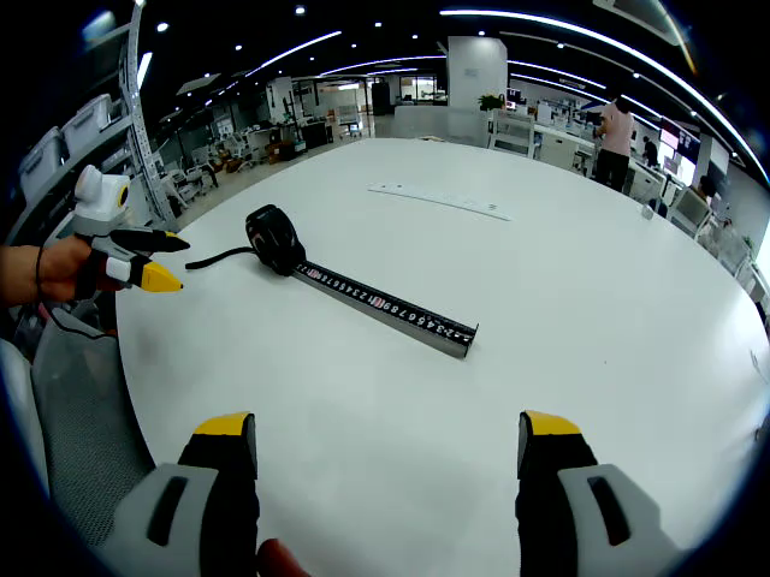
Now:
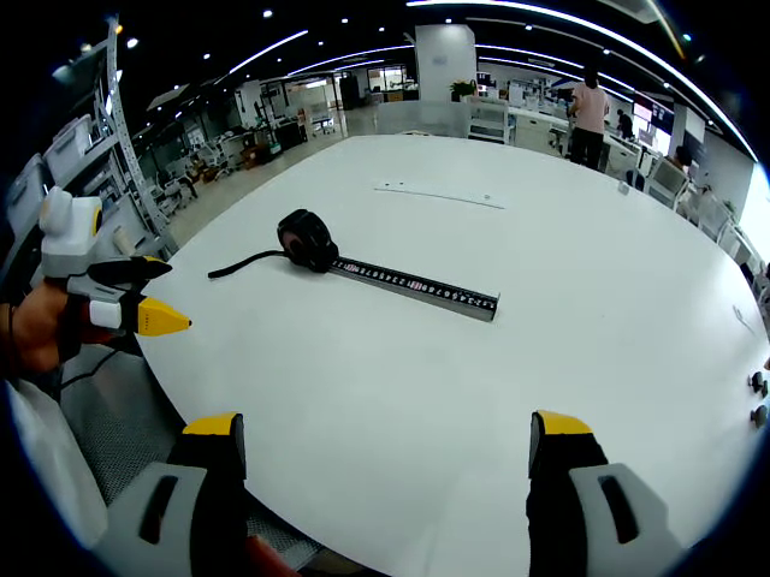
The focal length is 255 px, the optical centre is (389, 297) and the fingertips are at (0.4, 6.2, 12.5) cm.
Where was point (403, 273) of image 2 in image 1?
[366, 286]
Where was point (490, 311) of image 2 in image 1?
[463, 345]
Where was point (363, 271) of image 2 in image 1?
[325, 279]
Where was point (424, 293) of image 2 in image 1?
[385, 313]
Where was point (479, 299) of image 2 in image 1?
[451, 329]
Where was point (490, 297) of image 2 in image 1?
[465, 327]
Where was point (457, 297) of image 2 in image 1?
[424, 323]
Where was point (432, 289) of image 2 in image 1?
[396, 308]
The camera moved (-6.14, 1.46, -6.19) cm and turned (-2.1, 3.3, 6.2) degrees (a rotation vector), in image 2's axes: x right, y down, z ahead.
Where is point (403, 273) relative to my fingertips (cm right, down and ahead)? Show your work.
In image 1: (366, 286)
Lens distortion: small
Corrected for the turn = (366, 286) rotated by (2.1, -3.3, -6.2) degrees = (349, 280)
Parallax in x = 349 - 403 = -54 px
Pixels from centre = 349 - 389 = -40 px
Depth = (focal length × move right - pixels from centre × move ahead) / parallax = (255 × (-6.14) - (-40) × (-6.19)) / (-54) = (-1565.7 - 247.6) / (-54) = -1813.3 / (-54) = 33.6 cm
Right of the camera = (x - centre x) × depth / focal length = (403 - 389) × 33.6 / 255 = 1.8 cm
Down from the camera = (y - centre y) × depth / focal length = (273 - 297) × 33.6 / 255 = -3.2 cm
Offset = (right, down, depth) - fingertips = (1.8, -3.2, 33.6) - (0.4, 6.2, 12.5) = (1.4, -9.4, 21.1) cm
Between the fingers? no
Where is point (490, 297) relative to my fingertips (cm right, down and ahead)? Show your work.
In image 1: (465, 327)
Lens distortion: too large to triangulate
Estimated depth ≈ 28.6 cm
Right of the camera ≈ 11.9 cm
Down from the camera ≈ 0.0 cm
Offset = (right, down, depth) - fingertips = (11.9, 0.0, 28.6) - (0.4, 6.2, 12.5) = (11.5, -6.2, 16.1) cm
Between the fingers? no
